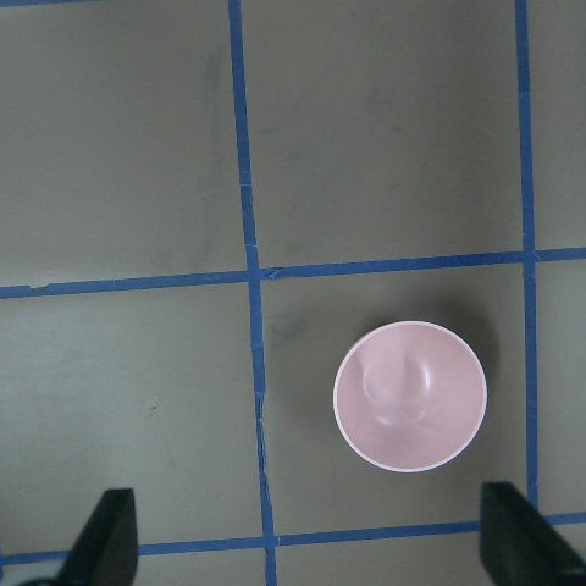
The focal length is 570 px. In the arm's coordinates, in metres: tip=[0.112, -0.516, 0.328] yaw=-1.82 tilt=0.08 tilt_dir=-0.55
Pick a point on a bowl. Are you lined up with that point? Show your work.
Bowl: at (409, 396)
Where the gripper would land: (271, 351)
Error right in the picture ≈ 0.114 m
Error up in the picture ≈ -0.040 m
Picture right, in the arm's axes = (cos(yaw), sin(yaw)) = (cos(-1.82), sin(-1.82)) = (-0.247, -0.969)
Picture up, in the arm's axes = (-sin(yaw), cos(yaw)) = (0.969, -0.247)
Move = error right × picture right + error up × picture up = 0.114 × (-0.247, -0.969) + (-0.040) × (0.969, -0.247) = (-0.067, -0.101) m
New position = tip + move = (0.112, -0.516) + (-0.067, -0.101) = (0.045, -0.617) m
Length of the move = √((-0.067)² + (-0.101)²) = 0.121 m
Lined up (within 0.02 m)? 0.121 ≥ 0.02, so no
